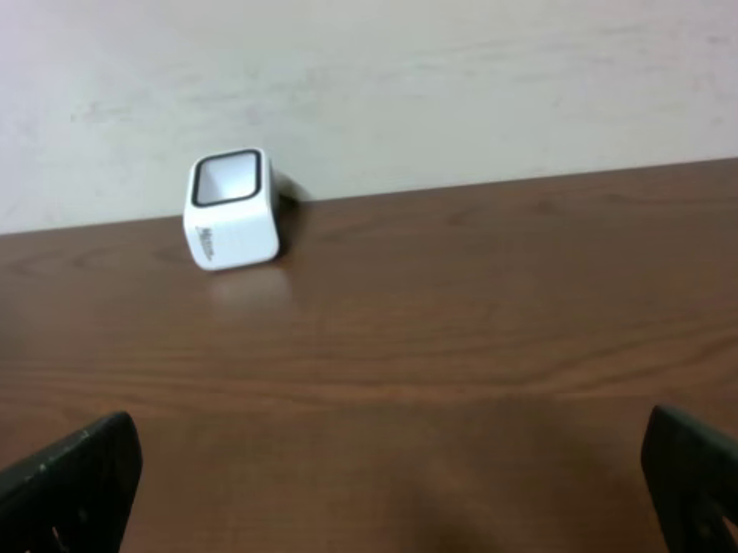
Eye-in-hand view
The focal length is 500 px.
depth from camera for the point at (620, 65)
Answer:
Roughly 0.503 m.
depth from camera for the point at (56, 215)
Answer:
Roughly 0.681 m.
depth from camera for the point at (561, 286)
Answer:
Roughly 0.390 m.
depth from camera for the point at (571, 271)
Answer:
Roughly 0.404 m.
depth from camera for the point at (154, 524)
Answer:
Roughly 0.277 m.
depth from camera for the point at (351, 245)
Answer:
Roughly 0.507 m.
